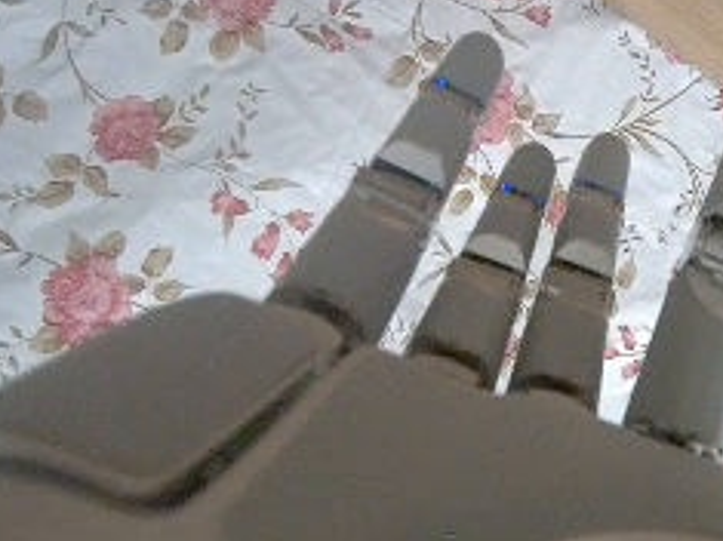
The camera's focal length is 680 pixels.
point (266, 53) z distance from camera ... 59.8 cm
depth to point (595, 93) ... 58.2 cm
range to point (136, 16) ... 60.5 cm
